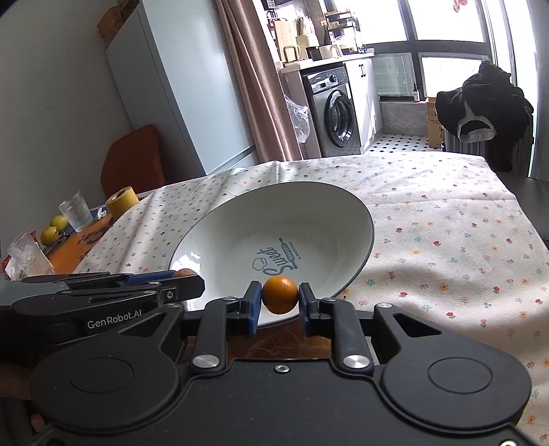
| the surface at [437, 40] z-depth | 159 centimeters |
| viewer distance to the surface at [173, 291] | 16 centimeters |
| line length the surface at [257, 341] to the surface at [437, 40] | 276 centimeters |
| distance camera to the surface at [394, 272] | 21 centimeters |
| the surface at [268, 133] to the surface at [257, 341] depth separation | 103 centimeters |
